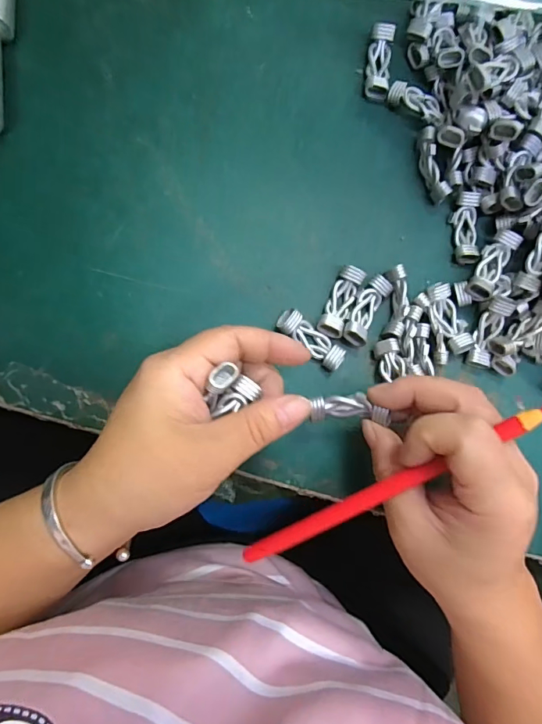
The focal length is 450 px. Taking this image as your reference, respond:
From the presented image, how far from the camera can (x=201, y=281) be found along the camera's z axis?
274 millimetres

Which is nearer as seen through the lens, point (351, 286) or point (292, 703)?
point (292, 703)

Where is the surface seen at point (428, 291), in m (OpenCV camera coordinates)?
(0.098, -0.044, 0.283)

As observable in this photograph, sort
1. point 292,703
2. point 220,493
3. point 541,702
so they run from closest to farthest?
point 292,703
point 541,702
point 220,493

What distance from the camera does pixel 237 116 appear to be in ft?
0.935

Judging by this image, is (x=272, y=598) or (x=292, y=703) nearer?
(x=292, y=703)

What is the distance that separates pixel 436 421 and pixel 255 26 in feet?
0.884

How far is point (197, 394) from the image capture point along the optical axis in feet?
0.680

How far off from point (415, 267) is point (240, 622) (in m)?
0.231

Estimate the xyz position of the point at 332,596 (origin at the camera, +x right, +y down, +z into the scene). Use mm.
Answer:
(49, 186, 360)

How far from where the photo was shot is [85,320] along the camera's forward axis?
26.4 centimetres

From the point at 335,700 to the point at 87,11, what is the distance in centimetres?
40.2

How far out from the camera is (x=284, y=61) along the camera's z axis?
29.3cm

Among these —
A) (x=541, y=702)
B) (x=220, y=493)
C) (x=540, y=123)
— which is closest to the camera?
(x=541, y=702)

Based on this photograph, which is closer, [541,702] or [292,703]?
[292,703]

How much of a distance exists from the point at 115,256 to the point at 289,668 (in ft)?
0.800

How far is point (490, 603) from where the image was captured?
212 mm

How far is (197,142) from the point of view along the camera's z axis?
28.1 centimetres

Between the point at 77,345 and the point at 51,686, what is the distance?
6.41 inches

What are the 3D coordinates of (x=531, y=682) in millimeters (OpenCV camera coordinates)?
(133, 163, 231)

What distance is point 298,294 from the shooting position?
0.922 feet

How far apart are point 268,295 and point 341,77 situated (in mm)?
154

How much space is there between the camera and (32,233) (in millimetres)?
264
